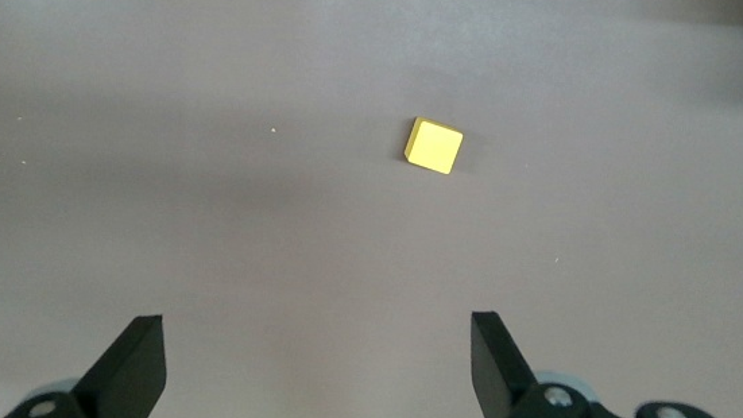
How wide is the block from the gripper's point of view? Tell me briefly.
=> I'd estimate 61 mm.
